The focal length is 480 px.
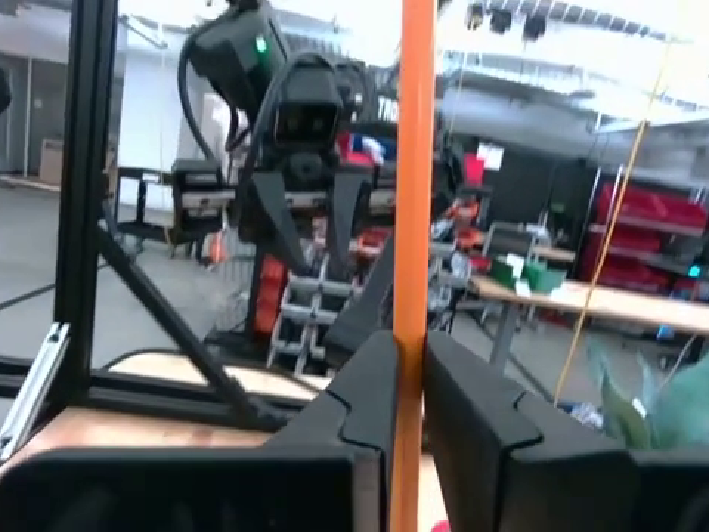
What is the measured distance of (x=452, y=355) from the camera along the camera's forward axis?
8.8 cm

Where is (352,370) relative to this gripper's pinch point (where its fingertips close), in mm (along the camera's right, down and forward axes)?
(-12, -1, -27)

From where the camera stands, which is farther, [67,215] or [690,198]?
[690,198]

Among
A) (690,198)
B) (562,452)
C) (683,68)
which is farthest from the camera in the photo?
(690,198)

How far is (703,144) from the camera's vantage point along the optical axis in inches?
177.85

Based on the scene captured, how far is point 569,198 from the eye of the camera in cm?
476.2

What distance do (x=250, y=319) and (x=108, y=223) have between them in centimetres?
213.1

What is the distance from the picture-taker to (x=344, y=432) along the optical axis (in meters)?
0.061

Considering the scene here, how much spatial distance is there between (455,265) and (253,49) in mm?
1923

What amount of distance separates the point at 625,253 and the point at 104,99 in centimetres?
491.3

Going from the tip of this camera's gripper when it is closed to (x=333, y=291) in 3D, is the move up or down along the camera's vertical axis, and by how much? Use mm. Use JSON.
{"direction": "down", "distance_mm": 102}

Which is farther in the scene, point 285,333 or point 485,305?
point 485,305

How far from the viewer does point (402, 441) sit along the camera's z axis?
10.0 centimetres

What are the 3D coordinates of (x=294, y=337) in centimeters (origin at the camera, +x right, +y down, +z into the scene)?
(-28.8, 34.6, 230.3)

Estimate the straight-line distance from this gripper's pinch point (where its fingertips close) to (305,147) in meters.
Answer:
0.273

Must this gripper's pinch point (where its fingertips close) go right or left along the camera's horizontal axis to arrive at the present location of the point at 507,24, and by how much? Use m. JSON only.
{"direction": "right", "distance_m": 1.354}

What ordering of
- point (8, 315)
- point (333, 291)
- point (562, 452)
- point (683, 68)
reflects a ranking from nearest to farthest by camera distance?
point (562, 452)
point (333, 291)
point (8, 315)
point (683, 68)

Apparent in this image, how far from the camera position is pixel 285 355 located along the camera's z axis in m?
2.283

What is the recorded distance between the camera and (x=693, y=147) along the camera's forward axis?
454.7 centimetres

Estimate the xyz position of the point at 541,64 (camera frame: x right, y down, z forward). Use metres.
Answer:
(1.798, -1.939, 4.560)

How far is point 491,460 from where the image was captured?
61 millimetres

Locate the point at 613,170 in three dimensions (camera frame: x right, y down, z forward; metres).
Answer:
(2.603, -0.955, 4.744)

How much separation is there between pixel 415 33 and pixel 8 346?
3.011 meters

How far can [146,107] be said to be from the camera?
5.021m

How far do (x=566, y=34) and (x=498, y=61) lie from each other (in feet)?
2.110

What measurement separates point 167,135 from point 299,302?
3604 millimetres

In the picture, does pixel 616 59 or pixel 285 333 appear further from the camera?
pixel 616 59
